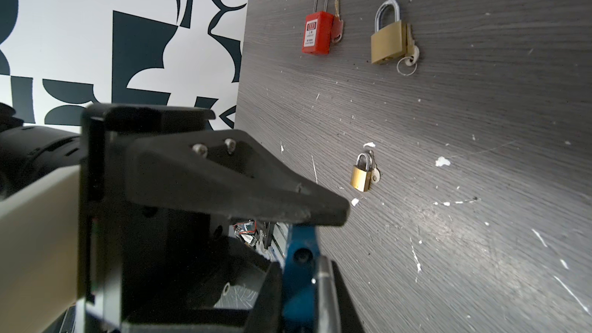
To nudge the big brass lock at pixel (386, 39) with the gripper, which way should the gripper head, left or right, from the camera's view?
Right.
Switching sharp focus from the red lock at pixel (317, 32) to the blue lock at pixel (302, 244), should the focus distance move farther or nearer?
Nearer.
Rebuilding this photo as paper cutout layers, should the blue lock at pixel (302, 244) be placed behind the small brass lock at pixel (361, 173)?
No.
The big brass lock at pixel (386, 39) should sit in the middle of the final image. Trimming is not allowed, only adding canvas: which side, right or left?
Right.
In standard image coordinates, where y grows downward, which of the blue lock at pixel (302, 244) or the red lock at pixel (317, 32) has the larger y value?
The blue lock.
